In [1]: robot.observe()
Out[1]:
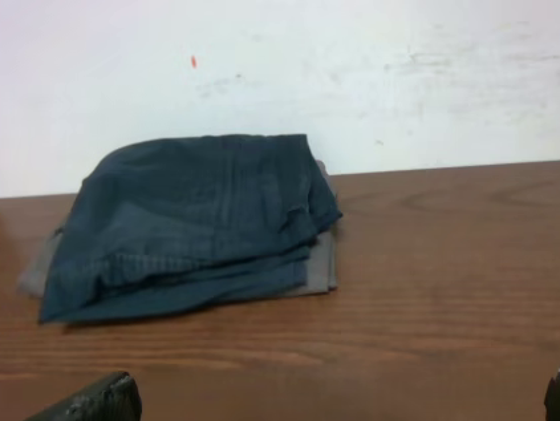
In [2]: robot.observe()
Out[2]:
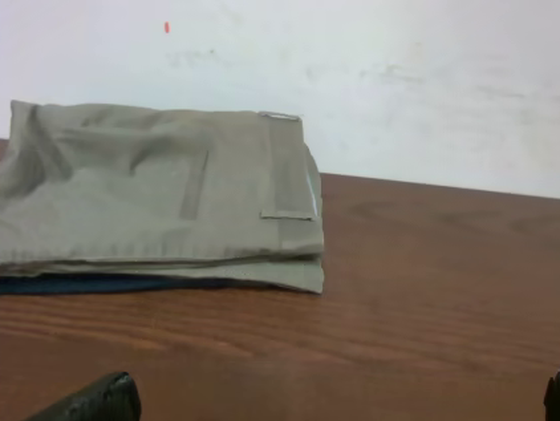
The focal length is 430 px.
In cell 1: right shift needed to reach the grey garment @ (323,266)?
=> no
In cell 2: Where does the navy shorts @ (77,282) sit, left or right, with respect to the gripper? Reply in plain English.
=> To line up with the navy shorts @ (77,282), the gripper must shift left.
